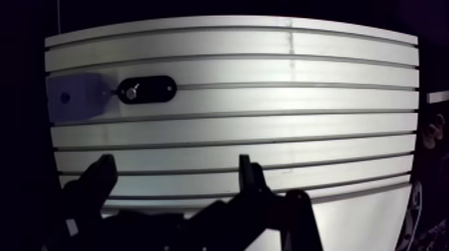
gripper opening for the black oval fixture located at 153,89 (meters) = 0.044
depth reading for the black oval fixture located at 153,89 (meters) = 0.414
